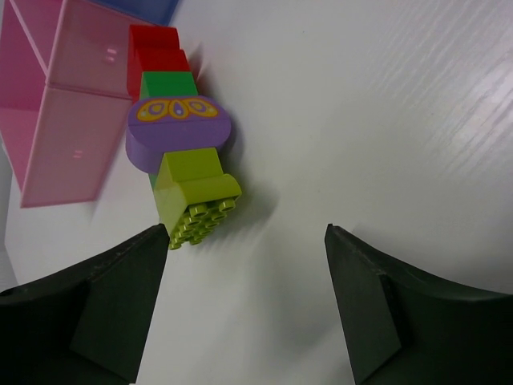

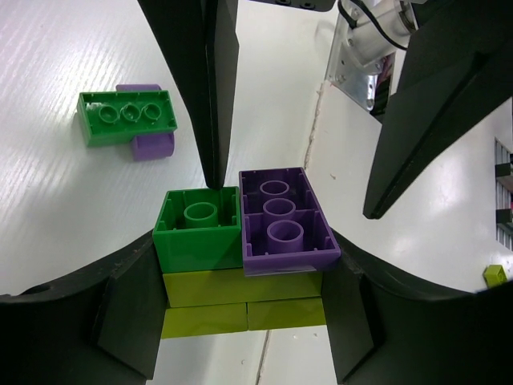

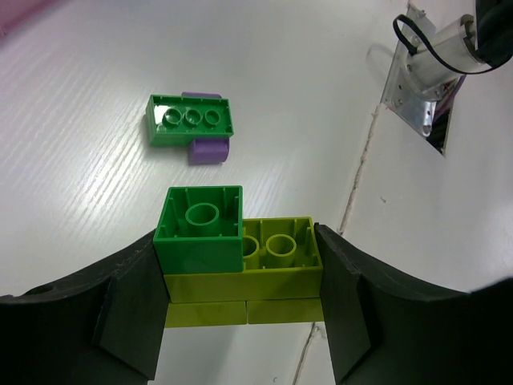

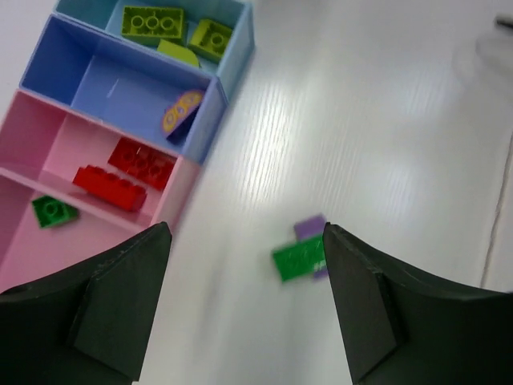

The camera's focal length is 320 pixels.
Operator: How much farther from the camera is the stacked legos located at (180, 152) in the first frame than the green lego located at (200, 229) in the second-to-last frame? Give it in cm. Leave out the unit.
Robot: 6.0
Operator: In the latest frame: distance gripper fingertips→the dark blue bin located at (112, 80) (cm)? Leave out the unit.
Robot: 29.1
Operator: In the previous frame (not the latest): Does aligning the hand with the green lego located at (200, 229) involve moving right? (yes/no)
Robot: no
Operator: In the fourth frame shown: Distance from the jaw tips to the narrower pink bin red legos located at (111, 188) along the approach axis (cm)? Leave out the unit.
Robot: 12.3
